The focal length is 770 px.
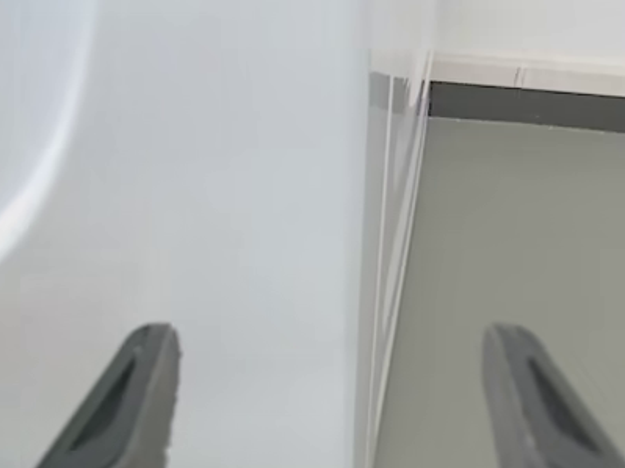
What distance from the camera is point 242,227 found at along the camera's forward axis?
0.255 metres

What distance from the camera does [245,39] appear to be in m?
0.209

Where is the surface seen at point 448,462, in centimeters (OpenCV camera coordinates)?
(10.1, 17.0, 56.1)

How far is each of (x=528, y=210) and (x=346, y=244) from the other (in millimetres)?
566

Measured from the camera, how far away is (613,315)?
0.663m

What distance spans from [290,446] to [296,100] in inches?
7.09

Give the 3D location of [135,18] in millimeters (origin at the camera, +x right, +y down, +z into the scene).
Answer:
(-47, -57, 210)

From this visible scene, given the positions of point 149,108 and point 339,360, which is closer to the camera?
point 149,108

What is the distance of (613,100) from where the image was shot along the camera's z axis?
0.854 m

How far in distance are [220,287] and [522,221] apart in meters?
0.544

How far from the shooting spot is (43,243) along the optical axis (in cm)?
27.7

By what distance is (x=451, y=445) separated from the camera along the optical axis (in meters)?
0.572

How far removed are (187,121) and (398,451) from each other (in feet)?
1.323

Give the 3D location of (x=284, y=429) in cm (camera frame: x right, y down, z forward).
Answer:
(-1.2, 8.5, 33.0)

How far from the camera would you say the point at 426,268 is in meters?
0.718

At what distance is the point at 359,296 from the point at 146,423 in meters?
0.183

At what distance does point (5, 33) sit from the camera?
0.804 feet

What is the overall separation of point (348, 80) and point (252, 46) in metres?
0.027

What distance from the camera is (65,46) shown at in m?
0.233
